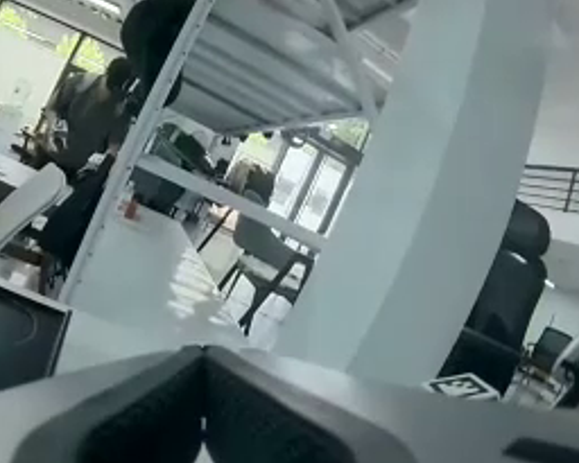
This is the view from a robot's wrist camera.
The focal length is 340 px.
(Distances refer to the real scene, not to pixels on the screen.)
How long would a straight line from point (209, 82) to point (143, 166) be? About 92.4 centimeters.
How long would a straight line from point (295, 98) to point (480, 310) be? About 94.5 centimeters.
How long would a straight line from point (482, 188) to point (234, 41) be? About 73.5 centimeters.
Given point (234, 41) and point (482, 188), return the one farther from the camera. point (234, 41)
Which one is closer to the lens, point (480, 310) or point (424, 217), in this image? That's point (424, 217).
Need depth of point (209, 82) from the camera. Point (209, 82) sits about 133.5 centimeters away.
